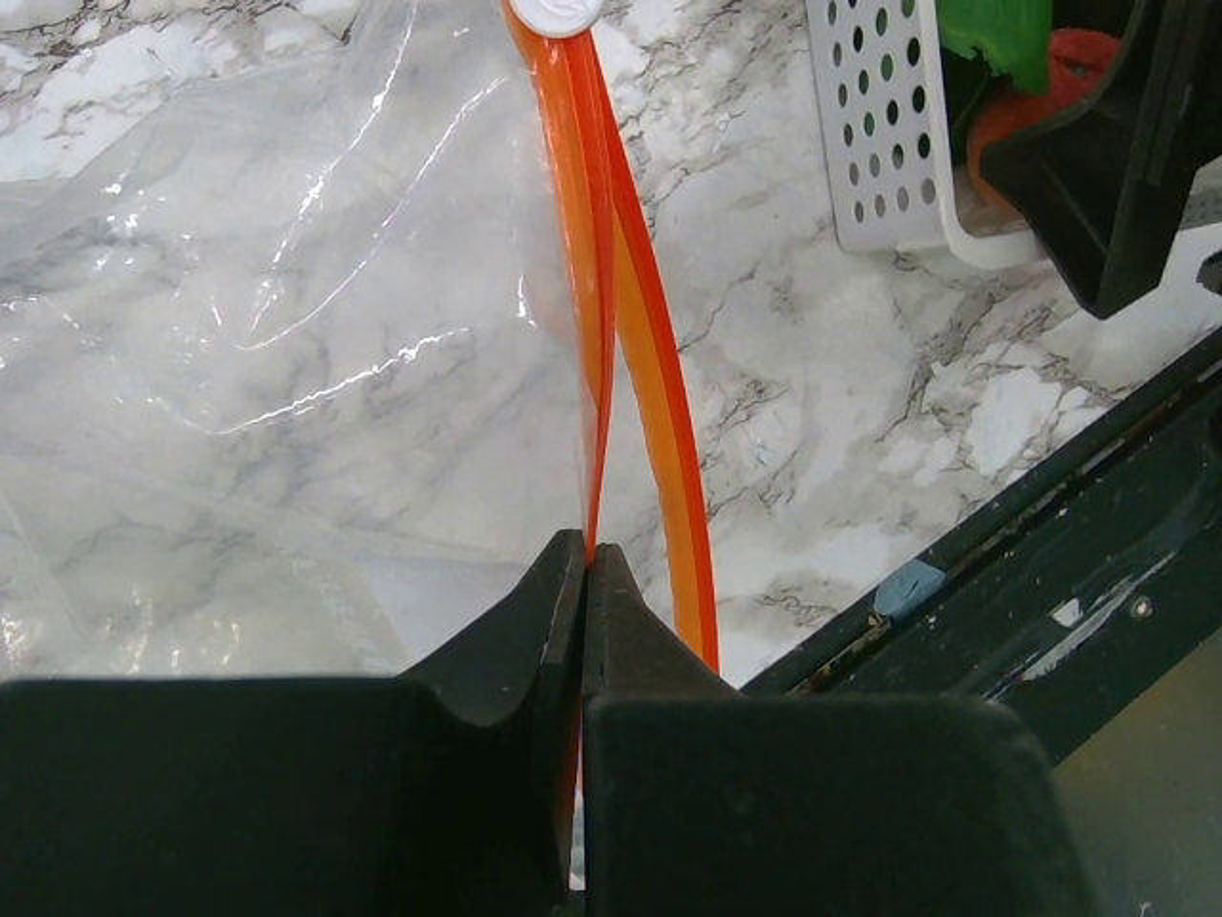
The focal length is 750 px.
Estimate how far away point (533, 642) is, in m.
0.090
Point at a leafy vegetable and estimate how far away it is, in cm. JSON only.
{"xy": [1012, 48], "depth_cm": 23.2}
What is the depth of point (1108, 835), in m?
0.414
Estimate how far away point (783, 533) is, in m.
0.337
